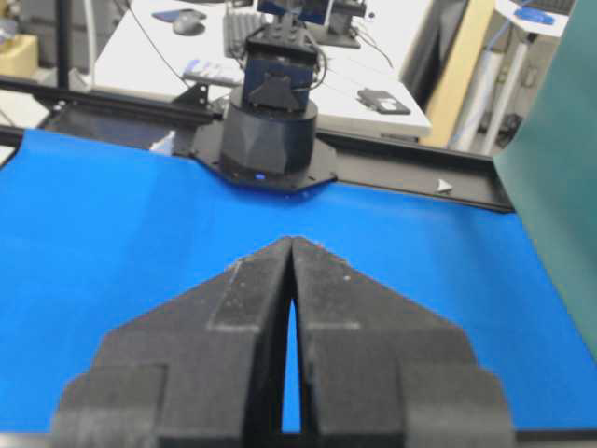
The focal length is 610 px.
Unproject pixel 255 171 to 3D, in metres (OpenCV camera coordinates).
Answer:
(-0.050, -0.077, 0.784)

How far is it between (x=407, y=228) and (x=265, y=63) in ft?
0.899

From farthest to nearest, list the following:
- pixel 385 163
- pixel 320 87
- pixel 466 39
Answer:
pixel 466 39 → pixel 320 87 → pixel 385 163

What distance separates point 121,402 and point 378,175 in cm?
80.3

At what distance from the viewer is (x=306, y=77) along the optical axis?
77.6cm

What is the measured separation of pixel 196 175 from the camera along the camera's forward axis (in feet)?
2.570

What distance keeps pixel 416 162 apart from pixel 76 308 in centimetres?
57.1

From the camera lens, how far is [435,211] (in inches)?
31.93

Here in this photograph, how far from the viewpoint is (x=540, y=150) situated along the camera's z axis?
83.1cm

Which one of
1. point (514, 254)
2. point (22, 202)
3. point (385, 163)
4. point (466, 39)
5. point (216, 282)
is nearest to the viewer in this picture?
point (216, 282)

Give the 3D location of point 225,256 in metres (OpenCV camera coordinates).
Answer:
(-0.074, 0.027, 0.655)

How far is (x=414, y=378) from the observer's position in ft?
0.257

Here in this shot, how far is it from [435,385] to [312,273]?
47mm

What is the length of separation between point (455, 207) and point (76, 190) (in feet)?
1.614

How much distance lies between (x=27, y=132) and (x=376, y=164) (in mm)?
477

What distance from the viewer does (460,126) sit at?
254.0 cm

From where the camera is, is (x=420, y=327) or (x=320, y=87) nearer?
(x=420, y=327)

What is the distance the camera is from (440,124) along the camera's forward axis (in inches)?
99.08

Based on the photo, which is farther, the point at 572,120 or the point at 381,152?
the point at 381,152

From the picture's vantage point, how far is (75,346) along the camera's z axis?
1.657 ft

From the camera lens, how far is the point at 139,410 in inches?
3.03

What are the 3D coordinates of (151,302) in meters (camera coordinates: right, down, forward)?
(-0.134, 0.068, 0.571)

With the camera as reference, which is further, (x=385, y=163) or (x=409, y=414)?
(x=385, y=163)
